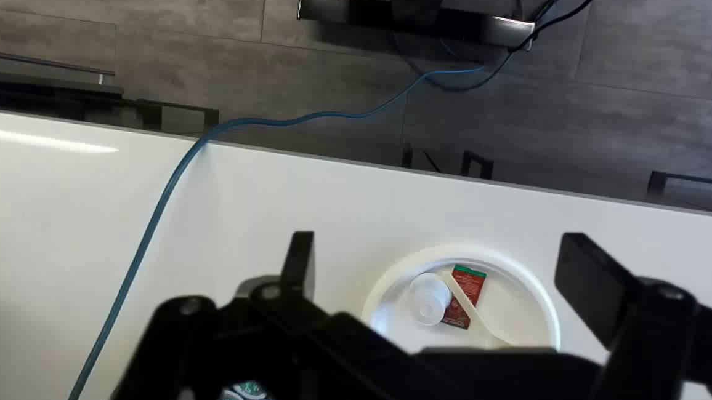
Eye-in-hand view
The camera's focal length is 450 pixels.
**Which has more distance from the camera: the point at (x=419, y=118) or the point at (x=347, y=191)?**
the point at (x=419, y=118)

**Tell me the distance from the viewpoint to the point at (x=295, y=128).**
134.9 centimeters

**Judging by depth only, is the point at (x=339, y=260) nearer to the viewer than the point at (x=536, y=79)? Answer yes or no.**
yes

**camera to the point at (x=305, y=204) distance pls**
52.8 centimeters

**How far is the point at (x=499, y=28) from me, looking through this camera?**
118.3 centimeters

